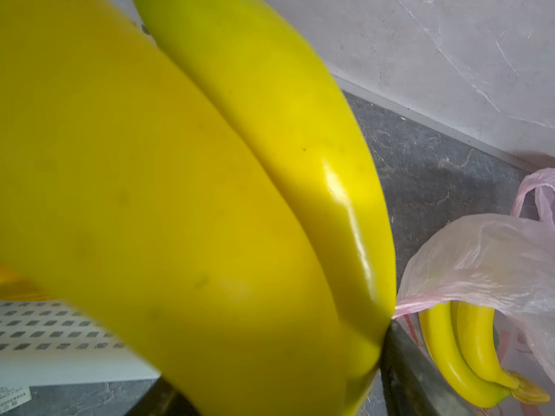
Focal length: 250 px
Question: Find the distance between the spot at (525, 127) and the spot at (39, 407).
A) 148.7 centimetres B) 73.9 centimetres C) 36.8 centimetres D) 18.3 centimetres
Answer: B

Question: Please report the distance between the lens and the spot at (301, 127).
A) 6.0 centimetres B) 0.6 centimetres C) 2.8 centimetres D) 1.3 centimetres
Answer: A

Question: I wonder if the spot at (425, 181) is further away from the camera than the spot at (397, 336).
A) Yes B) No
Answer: A

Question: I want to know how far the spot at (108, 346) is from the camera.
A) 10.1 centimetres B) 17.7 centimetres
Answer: B

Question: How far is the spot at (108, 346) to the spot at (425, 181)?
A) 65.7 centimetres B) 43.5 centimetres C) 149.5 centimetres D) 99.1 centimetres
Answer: B

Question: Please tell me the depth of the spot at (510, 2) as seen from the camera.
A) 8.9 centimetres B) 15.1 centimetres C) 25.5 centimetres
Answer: C

